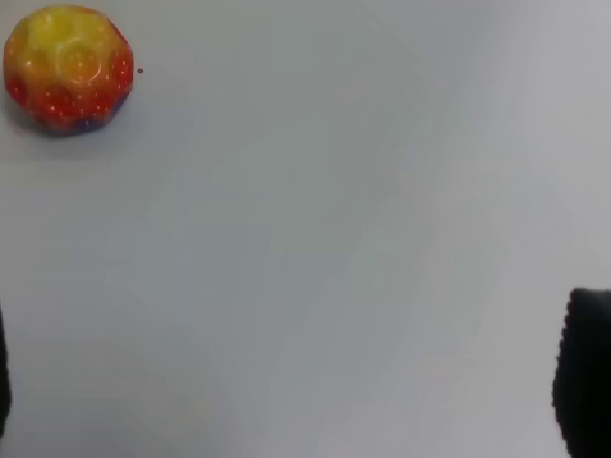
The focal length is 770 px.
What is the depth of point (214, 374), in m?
0.311
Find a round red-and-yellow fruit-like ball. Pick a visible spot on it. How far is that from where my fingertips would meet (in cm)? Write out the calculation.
Where the fingertips would meet: at (297, 353), depth ≈ 12.0 cm
Round red-and-yellow fruit-like ball: at (67, 58), depth ≈ 34.3 cm
Forward = object depth − fingertip depth = 34.3 − 12.0 = 22.3 cm
Right of the fingertips ≈ -9.3 cm
Down from the fingertips ≈ -7.4 cm
Straight-line distance = √(forward² + right² + down²) = √(22.3² + (-9.3)² + (-7.4)²) = 25.3 cm
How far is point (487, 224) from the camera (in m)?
0.350
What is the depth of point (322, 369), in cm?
31.1
